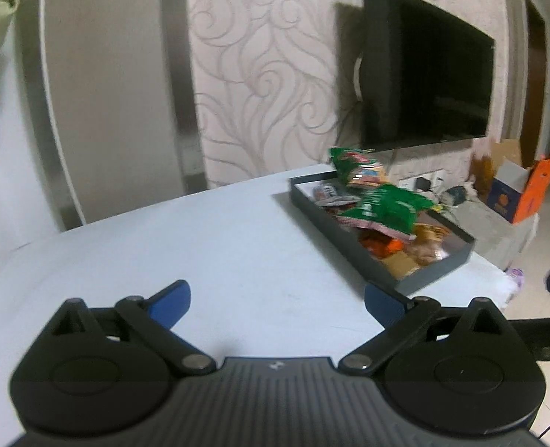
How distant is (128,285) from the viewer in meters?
0.34

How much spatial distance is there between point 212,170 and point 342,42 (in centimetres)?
53.3

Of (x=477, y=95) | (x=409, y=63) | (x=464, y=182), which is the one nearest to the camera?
(x=409, y=63)

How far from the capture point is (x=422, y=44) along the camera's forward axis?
0.66 metres

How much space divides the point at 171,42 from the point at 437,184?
124.1 centimetres

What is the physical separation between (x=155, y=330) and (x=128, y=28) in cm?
61.1

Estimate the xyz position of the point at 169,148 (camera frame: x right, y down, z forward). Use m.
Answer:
(-0.242, -0.171, 0.579)

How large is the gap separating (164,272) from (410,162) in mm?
1008

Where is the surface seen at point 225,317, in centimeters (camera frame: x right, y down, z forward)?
(-5.7, 10.8, 30.2)

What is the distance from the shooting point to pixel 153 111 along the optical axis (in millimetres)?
522

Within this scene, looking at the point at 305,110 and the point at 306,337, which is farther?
the point at 305,110

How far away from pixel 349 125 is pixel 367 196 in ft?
1.71

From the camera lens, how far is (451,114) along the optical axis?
0.88 m

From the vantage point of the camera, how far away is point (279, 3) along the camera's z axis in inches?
21.25

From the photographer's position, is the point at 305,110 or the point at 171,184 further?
the point at 305,110

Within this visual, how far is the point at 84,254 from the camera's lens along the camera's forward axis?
40.3 centimetres

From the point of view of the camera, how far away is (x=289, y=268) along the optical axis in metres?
0.37

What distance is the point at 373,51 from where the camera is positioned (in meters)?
0.62

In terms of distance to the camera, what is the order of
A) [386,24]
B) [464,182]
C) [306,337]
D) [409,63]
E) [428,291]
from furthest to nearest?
[464,182]
[409,63]
[386,24]
[428,291]
[306,337]

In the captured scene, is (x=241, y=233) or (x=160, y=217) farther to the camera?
(x=160, y=217)

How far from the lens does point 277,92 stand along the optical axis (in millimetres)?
673

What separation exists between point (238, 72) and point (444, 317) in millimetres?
682

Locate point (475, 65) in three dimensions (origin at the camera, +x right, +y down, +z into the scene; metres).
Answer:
(0.875, -0.681, 0.804)
